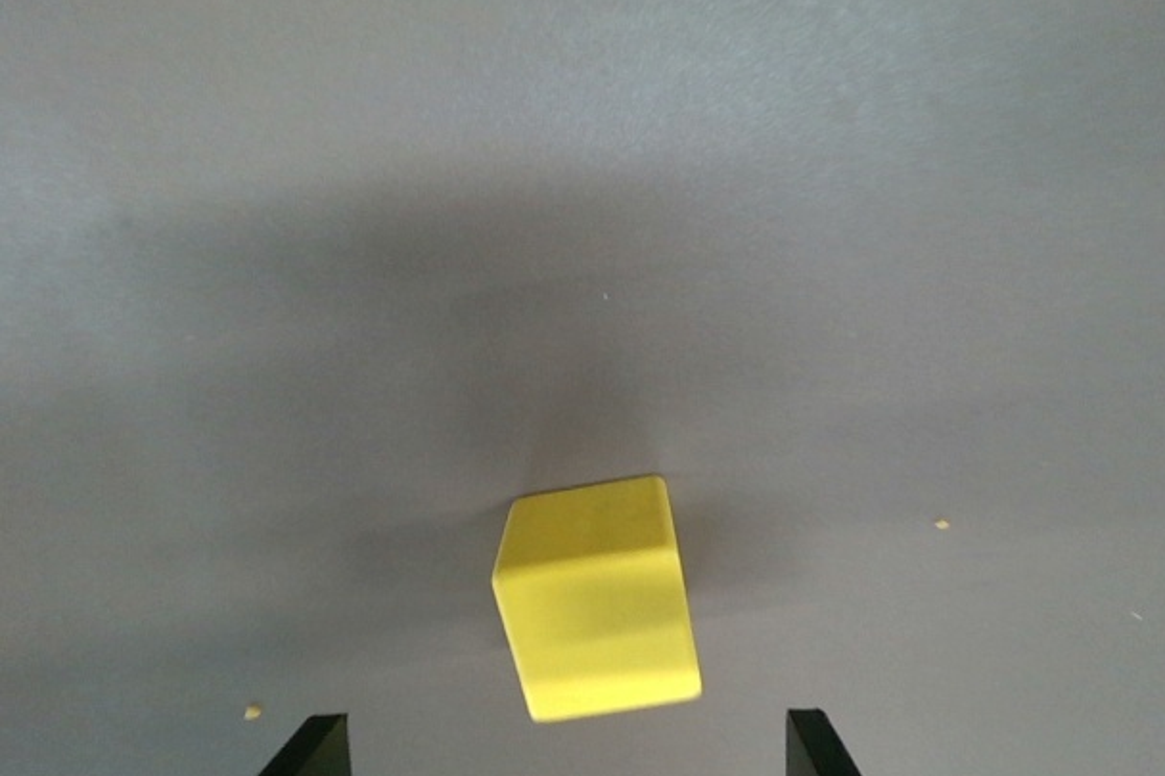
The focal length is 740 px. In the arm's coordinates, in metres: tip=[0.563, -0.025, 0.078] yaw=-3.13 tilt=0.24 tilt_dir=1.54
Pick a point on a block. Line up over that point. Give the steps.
Block: pixel (598, 600)
Going straight down, the gripper lands at: (577, 630)
Error right in the image ≈ 0.006 m
Error up in the image ≈ 0.010 m
Image right, in the arm's axes = (cos(yaw), sin(yaw)) = (cos(-3.13), sin(-3.13)) = (-1.000, -0.012)
Image up, in the arm's axes = (-sin(yaw), cos(yaw)) = (0.012, -1.000)
Move = error right * image right + error up * image up = 0.006 * (-1.000, -0.012) + 0.010 * (0.012, -1.000) = (-0.006, -0.010) m
New position = tip + move = (0.563, -0.025) + (-0.006, -0.010) = (0.557, -0.035) m
Length of the move = sqrt((-0.006)^2 + (-0.010)^2) = 0.012 m
Lined up already (within 0.02 m)? 0.012 < 0.02, so yes
